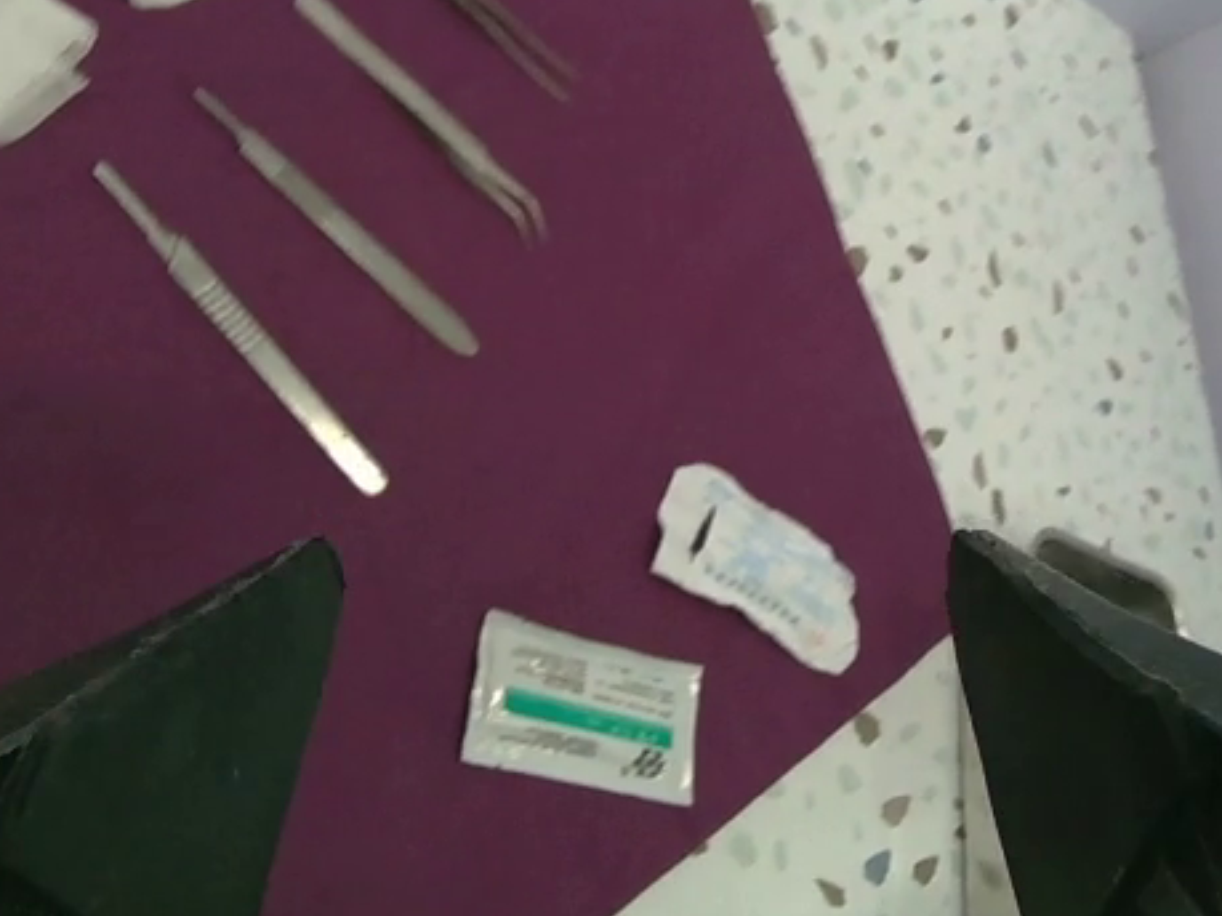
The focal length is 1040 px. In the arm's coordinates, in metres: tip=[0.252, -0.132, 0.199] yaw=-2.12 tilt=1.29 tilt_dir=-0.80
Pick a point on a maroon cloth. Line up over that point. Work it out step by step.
Maroon cloth: at (59, 456)
Spot straight below the gripper: (222, 653)
Gap right in the image ≈ -0.048 m
Gap up in the image ≈ 0.047 m
Image right, in the arm's axes = (cos(yaw), sin(yaw)) = (cos(-2.12), sin(-2.12)) = (-0.522, -0.853)
Image up, in the arm's axes = (-sin(yaw), cos(yaw)) = (0.853, -0.522)
Move = gap right × image right + gap up × image up = -0.048 × (-0.522, -0.853) + 0.047 × (0.853, -0.522) = (0.065, 0.016) m
Target = tip + move = (0.252, -0.132) + (0.065, 0.016) = (0.317, -0.116) m
Length of the move = √(0.065² + 0.016²) = 0.067 m
Lined up to begin with (within 0.02 m)? 0.067 ≥ 0.02, so no
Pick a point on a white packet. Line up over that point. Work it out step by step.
White packet: at (568, 709)
Spot straight below the gripper: (222, 653)
Gap right in the image ≈ 0.112 m
Gap up in the image ≈ -0.011 m
Image right, in the arm's axes = (cos(yaw), sin(yaw)) = (cos(-2.12), sin(-2.12)) = (-0.522, -0.853)
Image up, in the arm's axes = (-sin(yaw), cos(yaw)) = (0.853, -0.522)
Move = gap right × image right + gap up × image up = 0.112 × (-0.522, -0.853) + (-0.011) × (0.853, -0.522) = (-0.068, -0.090) m
Target = tip + move = (0.252, -0.132) + (-0.068, -0.090) = (0.184, -0.222) m
Length of the move = √((-0.068)² + (-0.090)²) = 0.113 m
Lined up to begin with (within 0.02 m)? 0.113 ≥ 0.02, so no
